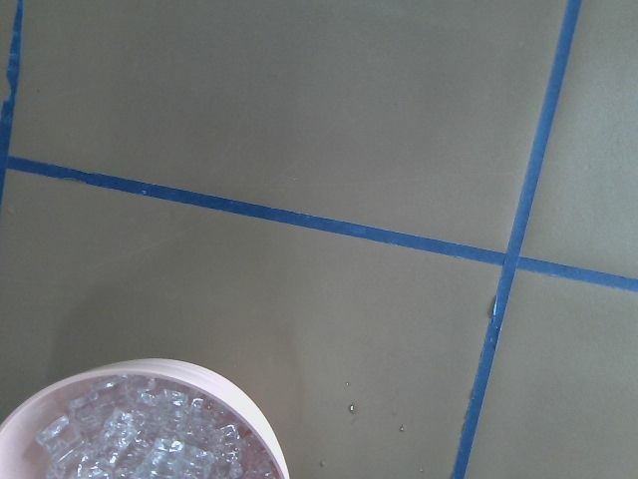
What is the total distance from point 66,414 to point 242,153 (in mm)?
228

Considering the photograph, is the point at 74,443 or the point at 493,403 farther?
the point at 493,403

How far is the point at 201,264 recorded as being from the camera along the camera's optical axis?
1.193ft

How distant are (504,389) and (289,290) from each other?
0.191 m

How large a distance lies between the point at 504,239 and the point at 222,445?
0.262m

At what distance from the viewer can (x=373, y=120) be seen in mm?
351

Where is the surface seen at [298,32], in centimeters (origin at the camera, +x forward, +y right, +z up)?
(34.5, -1.6, 15.4)

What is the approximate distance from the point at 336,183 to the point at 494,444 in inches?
9.80

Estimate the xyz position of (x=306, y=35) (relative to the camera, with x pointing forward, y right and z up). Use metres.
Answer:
(0.346, -0.010, 0.152)

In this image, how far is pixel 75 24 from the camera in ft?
1.137

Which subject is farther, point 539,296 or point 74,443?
point 539,296

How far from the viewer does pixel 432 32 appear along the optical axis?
34.5 centimetres

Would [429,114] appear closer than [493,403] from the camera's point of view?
Yes

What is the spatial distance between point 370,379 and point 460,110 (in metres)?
0.222

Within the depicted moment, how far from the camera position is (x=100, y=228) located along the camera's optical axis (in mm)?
362

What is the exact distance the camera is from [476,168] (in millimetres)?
354

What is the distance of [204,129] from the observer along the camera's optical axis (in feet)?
1.159

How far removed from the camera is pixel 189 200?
359 mm

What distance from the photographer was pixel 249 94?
13.79 inches

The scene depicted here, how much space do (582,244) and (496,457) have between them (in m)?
0.185

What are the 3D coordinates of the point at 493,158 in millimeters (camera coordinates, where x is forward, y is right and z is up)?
(354, 133, 61)
